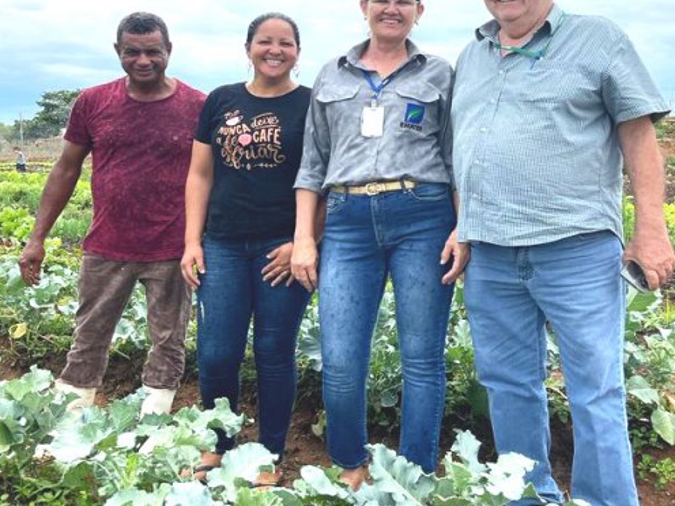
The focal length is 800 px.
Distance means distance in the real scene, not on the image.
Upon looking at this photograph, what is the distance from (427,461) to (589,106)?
1239 mm

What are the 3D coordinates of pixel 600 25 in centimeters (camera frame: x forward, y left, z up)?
(228, -76, 65)

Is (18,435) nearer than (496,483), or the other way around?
(496,483)

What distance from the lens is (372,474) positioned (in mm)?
2147

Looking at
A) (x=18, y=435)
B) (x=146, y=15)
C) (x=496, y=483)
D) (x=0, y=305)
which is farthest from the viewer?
(x=0, y=305)

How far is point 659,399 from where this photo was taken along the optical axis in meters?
3.26

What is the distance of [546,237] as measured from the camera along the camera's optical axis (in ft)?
7.44

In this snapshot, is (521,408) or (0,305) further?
(0,305)

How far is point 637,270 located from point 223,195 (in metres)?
1.40

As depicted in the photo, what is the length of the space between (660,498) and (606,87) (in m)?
1.63

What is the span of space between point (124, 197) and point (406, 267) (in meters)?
1.27

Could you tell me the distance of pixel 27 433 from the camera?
97.4 inches

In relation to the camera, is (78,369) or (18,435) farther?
(78,369)

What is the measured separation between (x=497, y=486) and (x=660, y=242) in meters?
0.86

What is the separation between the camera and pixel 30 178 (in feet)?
60.5

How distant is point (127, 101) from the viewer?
10.4 ft

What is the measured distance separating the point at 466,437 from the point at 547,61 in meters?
1.09

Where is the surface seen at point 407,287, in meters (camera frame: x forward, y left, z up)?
(2.56, -0.22, -0.11)

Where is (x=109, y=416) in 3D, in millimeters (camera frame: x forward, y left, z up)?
(2435, 682, -491)

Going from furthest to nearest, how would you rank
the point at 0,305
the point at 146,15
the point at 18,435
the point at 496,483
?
1. the point at 0,305
2. the point at 146,15
3. the point at 18,435
4. the point at 496,483

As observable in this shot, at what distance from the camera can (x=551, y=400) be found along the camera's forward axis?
11.1 ft

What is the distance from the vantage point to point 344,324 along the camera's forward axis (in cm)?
261

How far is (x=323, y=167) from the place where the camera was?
2711mm
